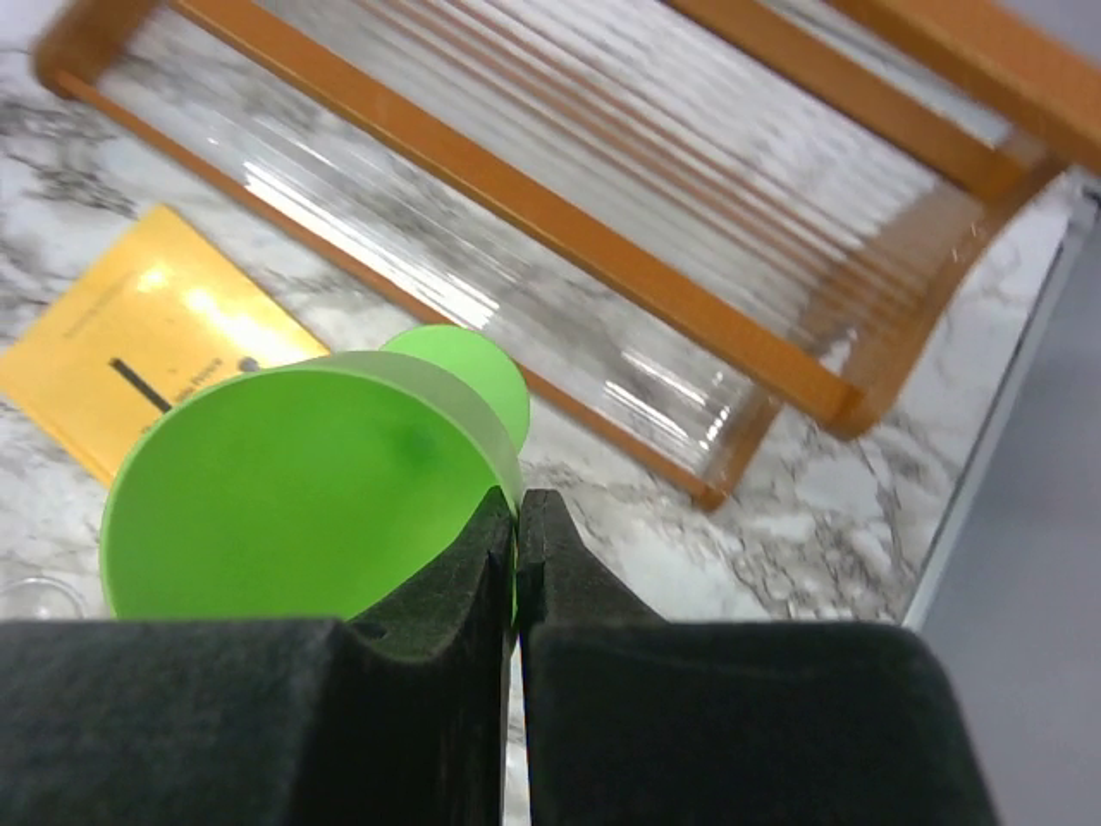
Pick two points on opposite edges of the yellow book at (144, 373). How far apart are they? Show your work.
Real size ~ 14.6 cm
Edge pixels: (70, 451), (242, 273)
Size in pixels = sqrt((242 - 70)**2 + (451 - 273)**2) = 248 px
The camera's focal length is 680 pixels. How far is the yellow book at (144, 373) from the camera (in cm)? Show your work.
Distance = focal length * real size / size in pixels = 680 * 14.6 / 248 = 40.0 cm
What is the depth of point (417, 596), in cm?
8.7
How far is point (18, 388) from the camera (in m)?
0.402
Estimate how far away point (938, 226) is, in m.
0.298
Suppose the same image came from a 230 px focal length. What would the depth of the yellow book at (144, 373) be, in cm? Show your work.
Distance = focal length * real size / size in pixels = 230 * 14.6 / 248 = 13.5 cm
